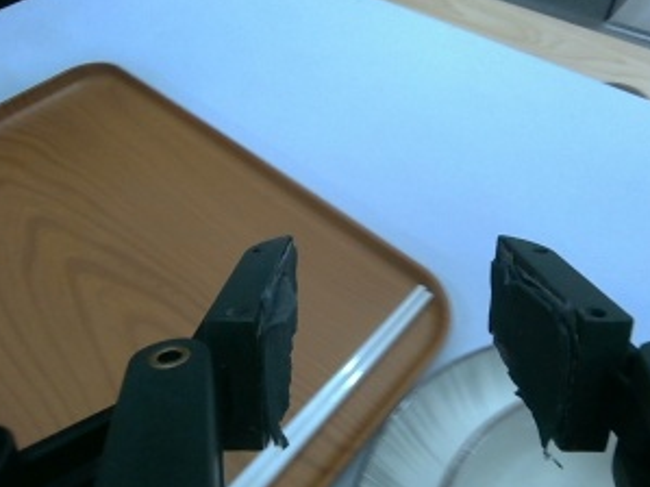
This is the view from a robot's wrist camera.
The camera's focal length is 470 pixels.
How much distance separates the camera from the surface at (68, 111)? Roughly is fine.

39 cm.

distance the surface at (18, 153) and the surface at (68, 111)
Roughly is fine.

5 cm.

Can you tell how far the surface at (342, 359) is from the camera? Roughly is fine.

23 cm.

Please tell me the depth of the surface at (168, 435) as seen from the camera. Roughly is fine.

5 cm.

